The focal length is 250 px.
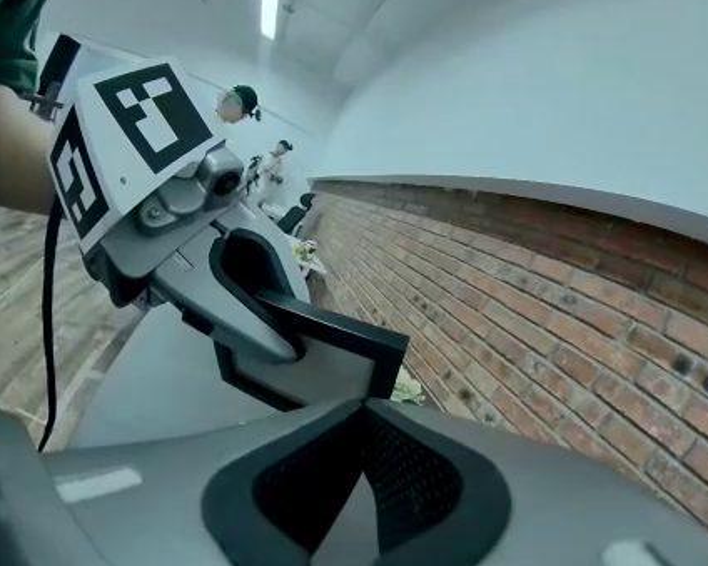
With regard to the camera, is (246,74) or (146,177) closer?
(146,177)

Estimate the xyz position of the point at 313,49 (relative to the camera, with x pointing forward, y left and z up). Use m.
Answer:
(2.882, 0.645, 3.399)

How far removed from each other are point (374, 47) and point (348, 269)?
2791 millimetres

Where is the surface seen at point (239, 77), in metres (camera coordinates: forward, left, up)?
(3.071, 1.797, 3.125)

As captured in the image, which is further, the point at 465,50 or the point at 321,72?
the point at 321,72

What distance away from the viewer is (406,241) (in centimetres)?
116.9

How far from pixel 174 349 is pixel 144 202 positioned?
0.453 meters

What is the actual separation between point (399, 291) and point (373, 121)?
1611 millimetres

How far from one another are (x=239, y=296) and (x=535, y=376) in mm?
650

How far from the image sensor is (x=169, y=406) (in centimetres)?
33.5

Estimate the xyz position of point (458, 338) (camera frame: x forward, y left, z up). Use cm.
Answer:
(74.2, -32.4, -17.3)

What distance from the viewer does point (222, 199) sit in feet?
0.490

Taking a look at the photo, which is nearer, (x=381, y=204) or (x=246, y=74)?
(x=381, y=204)

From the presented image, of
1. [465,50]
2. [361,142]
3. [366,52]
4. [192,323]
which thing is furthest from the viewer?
[366,52]

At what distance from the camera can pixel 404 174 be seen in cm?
111.4

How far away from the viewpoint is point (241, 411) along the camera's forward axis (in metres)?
0.404

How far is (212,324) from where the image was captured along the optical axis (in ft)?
0.454

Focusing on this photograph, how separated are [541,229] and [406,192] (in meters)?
0.836

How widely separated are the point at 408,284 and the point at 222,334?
0.955 meters

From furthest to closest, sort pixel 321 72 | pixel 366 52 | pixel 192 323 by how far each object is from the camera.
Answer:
pixel 321 72 > pixel 366 52 > pixel 192 323

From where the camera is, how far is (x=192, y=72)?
9.149 feet

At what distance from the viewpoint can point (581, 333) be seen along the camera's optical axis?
43.8cm

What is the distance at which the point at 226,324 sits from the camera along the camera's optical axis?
13.5 cm
